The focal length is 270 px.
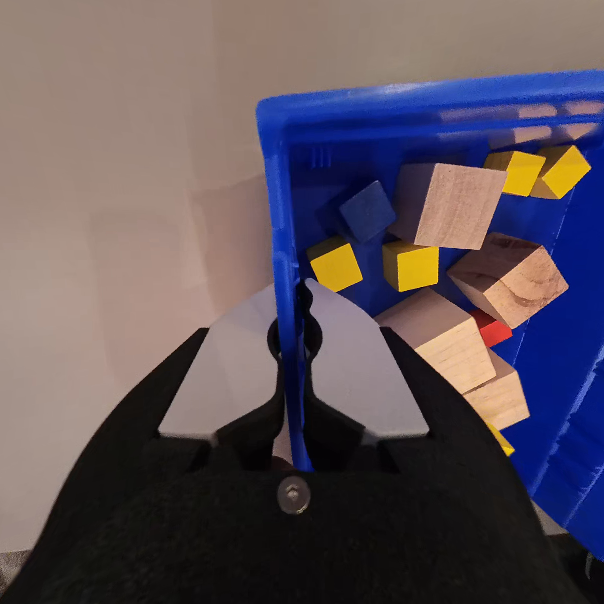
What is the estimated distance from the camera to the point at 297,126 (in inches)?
2.80

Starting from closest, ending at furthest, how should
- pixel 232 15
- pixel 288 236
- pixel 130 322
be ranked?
pixel 288 236 → pixel 232 15 → pixel 130 322

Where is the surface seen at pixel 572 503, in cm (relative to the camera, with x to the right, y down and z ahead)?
(20.3, 15.2, 20.9)

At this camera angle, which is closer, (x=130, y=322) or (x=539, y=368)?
(x=130, y=322)

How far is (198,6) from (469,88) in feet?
0.45

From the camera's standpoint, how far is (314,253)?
16.2 cm

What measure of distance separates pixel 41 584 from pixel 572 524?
0.32m

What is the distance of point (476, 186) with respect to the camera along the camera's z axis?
13.4 centimetres

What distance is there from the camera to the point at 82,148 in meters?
0.14

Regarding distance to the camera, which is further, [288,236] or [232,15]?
[232,15]

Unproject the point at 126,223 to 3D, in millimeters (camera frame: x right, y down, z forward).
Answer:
(-106, -47, 162)

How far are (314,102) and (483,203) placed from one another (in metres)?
0.11

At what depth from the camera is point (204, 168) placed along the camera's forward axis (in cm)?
15.5

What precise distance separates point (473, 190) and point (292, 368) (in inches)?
4.78

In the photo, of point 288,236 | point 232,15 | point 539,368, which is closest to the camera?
point 288,236

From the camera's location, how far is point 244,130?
0.15m

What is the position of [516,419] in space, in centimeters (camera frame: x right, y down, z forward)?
(14.8, 8.1, 19.1)

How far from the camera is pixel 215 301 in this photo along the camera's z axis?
0.19m

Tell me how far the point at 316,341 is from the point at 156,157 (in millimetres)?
138

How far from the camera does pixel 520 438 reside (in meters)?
0.24

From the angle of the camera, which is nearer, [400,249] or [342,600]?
[342,600]

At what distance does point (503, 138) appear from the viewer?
0.419 feet

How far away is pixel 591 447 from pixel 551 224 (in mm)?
155
